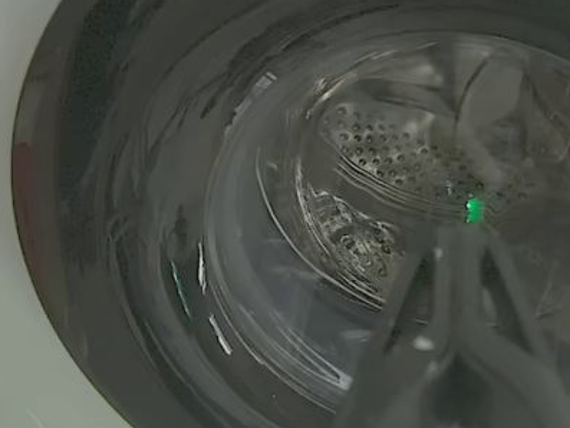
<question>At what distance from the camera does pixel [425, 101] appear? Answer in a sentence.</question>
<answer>Pixel [425, 101] sits about 0.430 metres away.</answer>
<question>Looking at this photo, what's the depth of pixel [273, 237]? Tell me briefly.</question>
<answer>Roughly 0.512 metres from the viewpoint.</answer>
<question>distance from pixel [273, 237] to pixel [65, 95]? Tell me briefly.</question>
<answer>Around 0.162 metres.</answer>
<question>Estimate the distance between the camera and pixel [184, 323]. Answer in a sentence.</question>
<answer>It's 0.510 metres away.</answer>
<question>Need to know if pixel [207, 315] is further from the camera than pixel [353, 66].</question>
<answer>yes</answer>
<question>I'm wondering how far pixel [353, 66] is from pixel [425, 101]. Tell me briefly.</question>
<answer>Estimated: 0.053 metres.</answer>
